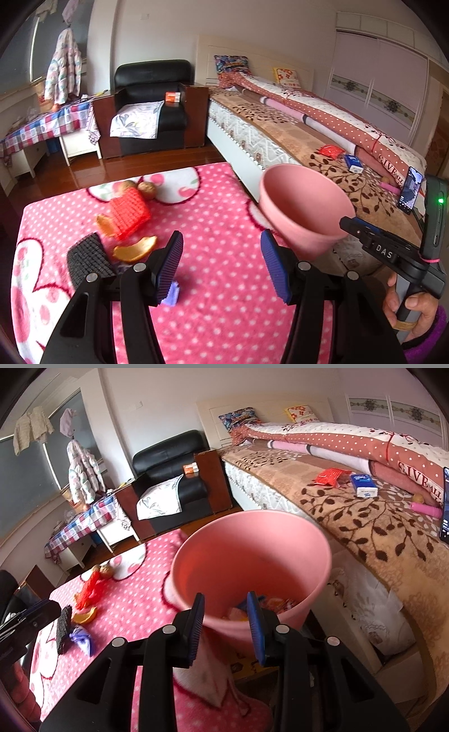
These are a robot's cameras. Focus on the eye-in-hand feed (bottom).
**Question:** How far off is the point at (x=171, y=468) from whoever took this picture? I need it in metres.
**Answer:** 1.511 metres or so.

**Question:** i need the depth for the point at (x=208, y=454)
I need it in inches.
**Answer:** Depth: 45.1 inches.

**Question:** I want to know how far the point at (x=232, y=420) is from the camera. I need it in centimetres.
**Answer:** About 137.7 centimetres.

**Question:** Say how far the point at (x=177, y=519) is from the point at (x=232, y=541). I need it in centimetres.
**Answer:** ~119.6 centimetres

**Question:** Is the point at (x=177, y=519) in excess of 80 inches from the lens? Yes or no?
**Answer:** No.

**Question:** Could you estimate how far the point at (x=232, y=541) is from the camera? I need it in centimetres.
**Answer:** It's 33.0 centimetres away.

